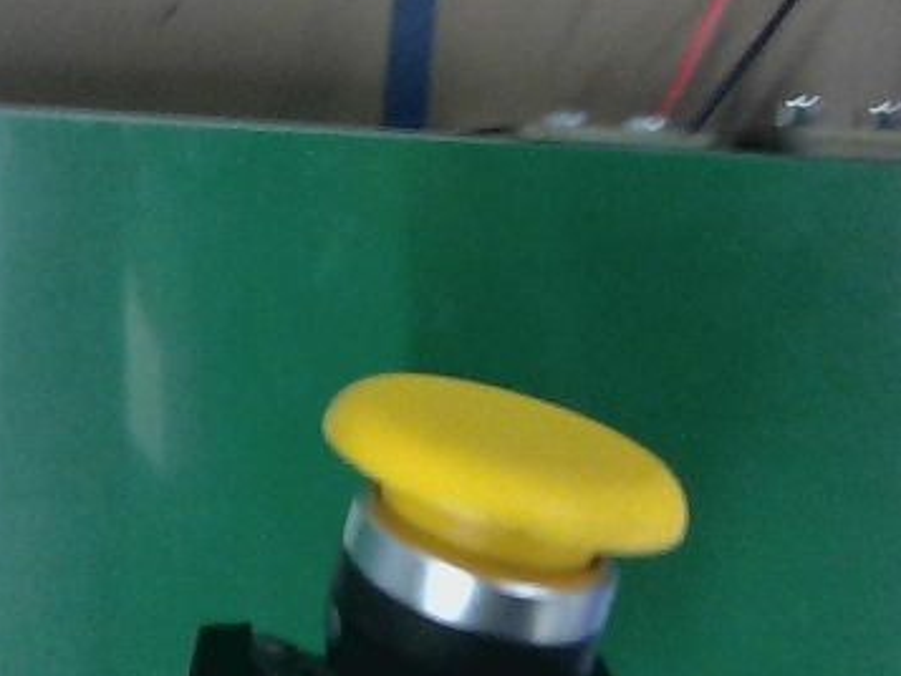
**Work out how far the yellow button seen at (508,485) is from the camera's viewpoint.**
12.8 cm

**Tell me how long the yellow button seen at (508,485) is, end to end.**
4.4 cm

